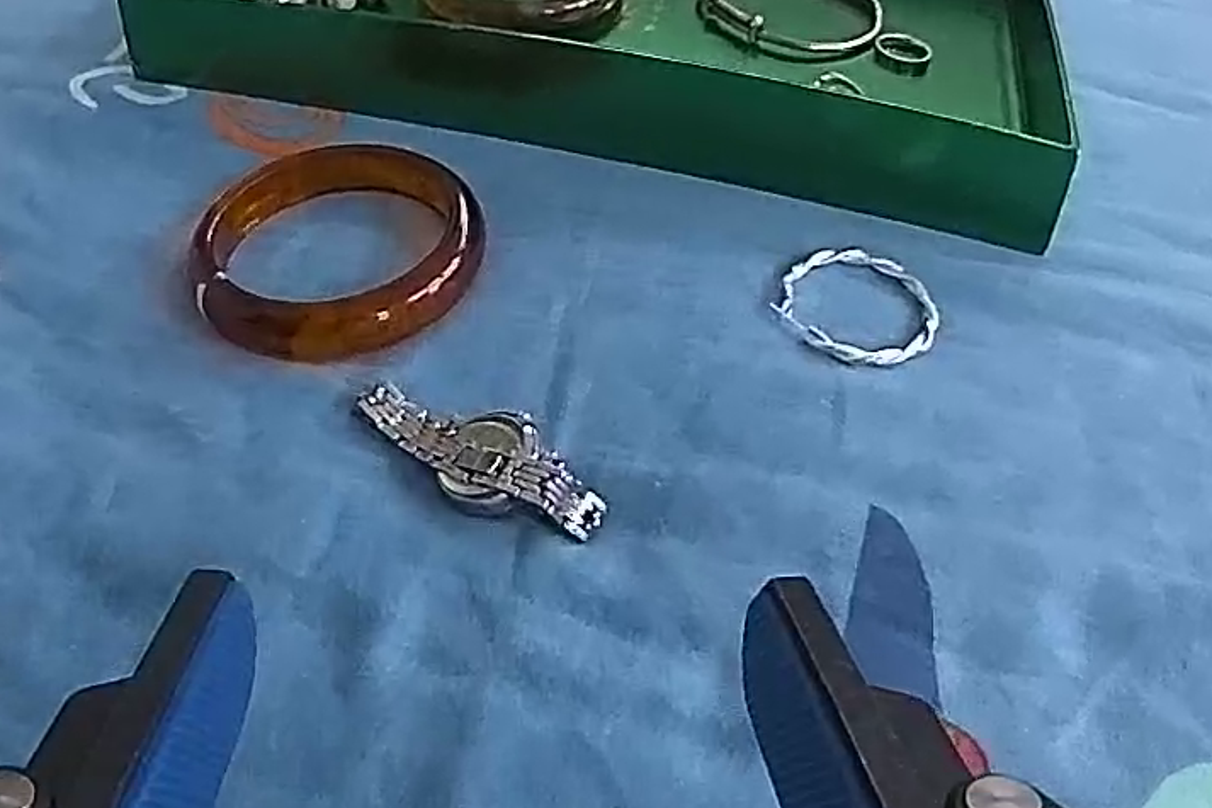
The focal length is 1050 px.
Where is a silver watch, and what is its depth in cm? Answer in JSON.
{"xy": [481, 461], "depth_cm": 21.3}
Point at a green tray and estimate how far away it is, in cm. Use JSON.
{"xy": [645, 99], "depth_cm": 27.9}
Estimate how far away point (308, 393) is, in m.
0.24
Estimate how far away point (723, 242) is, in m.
0.26
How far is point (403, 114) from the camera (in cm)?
31.1
